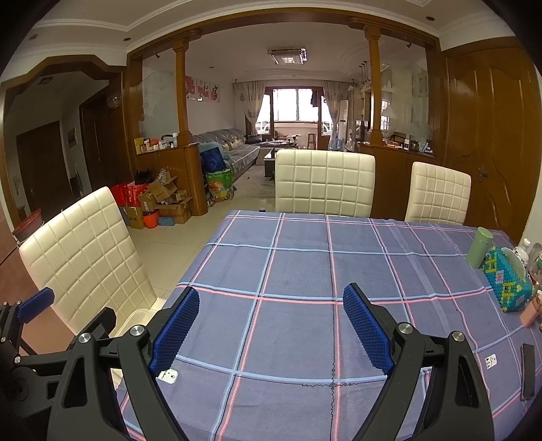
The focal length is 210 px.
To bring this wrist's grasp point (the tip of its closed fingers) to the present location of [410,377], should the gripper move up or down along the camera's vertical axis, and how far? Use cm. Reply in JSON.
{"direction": "down", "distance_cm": 1.7}

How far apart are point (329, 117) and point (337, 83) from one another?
1033 millimetres

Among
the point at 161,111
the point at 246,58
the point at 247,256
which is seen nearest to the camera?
the point at 247,256

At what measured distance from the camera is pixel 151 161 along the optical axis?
7.063ft

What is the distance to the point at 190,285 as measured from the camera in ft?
1.387

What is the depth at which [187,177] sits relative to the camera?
2.198m

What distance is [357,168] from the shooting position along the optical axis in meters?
0.720

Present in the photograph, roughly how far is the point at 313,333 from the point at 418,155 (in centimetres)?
213.8

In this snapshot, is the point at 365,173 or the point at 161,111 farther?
the point at 161,111

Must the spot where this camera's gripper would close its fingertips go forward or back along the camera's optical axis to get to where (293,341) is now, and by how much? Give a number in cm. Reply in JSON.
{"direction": "forward", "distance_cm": 17.9}

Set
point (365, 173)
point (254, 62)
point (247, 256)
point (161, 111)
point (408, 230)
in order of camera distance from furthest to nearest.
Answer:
point (254, 62)
point (161, 111)
point (365, 173)
point (408, 230)
point (247, 256)

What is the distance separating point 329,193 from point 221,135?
14.318ft

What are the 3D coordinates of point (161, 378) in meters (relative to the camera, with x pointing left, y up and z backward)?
(0.173, -0.232, -0.233)

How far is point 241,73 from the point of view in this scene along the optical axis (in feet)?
13.759

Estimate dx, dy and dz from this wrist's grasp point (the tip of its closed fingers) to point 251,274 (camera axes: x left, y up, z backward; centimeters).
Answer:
(4.5, -6.1, -32.5)

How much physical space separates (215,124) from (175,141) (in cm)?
265.7

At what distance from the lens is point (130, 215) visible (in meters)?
2.171

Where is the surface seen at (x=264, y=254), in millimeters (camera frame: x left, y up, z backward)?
(16, -60, -515)

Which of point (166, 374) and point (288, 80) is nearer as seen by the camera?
point (166, 374)

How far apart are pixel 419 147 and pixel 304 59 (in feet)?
9.848

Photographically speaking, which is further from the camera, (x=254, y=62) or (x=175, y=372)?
(x=254, y=62)

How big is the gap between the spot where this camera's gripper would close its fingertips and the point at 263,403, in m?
0.220

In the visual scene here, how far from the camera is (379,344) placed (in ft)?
0.248

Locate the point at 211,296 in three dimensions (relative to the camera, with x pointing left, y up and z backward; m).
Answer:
(0.121, -0.134, -0.396)

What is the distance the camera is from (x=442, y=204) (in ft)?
2.373

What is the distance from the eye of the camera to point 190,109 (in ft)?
10.563

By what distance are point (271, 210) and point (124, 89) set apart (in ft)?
8.158
